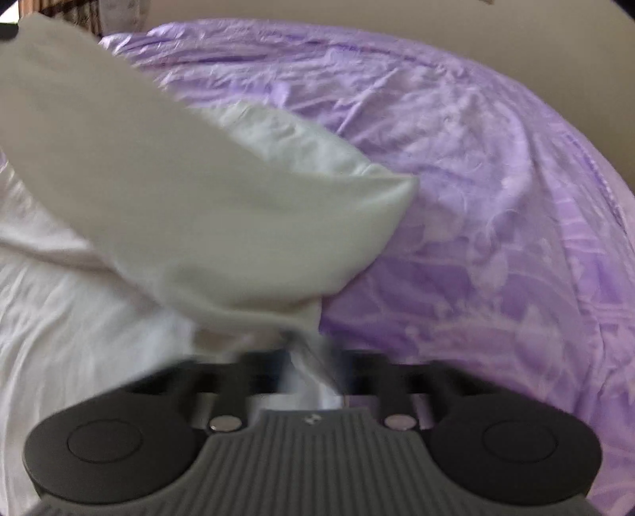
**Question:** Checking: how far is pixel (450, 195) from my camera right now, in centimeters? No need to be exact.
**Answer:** 27 centimeters from the camera.

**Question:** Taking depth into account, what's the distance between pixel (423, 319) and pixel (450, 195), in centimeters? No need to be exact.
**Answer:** My estimate is 14 centimeters.

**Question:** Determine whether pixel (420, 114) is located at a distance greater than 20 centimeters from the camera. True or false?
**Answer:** true

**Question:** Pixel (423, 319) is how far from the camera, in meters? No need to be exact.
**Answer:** Estimated at 0.20 meters.

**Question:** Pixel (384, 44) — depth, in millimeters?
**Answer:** Pixel (384, 44) sits about 643 millimeters away.

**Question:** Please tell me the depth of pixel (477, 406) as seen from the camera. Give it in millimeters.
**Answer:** Looks like 56 millimeters.

